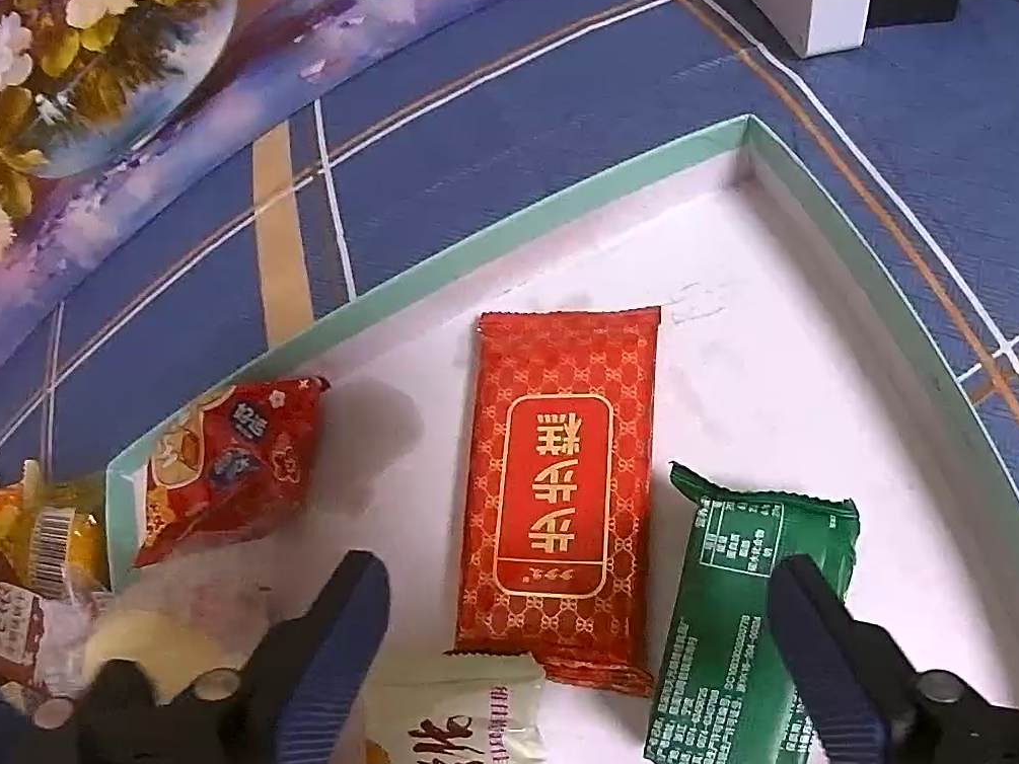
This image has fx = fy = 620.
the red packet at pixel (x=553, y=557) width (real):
54 mm.
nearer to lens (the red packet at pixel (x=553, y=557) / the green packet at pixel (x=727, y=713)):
The green packet.
